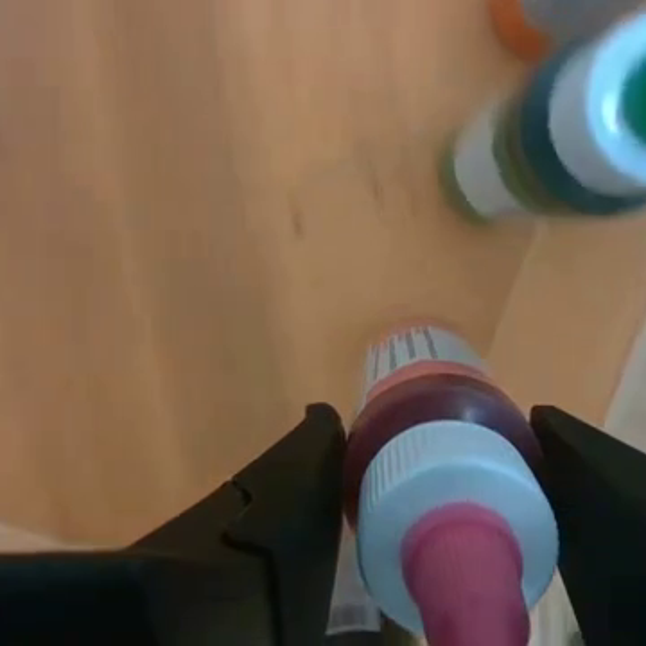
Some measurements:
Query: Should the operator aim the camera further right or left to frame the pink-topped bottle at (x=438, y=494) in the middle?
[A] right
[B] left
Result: A
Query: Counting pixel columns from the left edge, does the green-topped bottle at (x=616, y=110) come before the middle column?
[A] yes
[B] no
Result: B
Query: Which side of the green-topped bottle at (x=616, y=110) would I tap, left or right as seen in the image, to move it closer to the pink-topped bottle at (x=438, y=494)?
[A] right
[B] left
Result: A
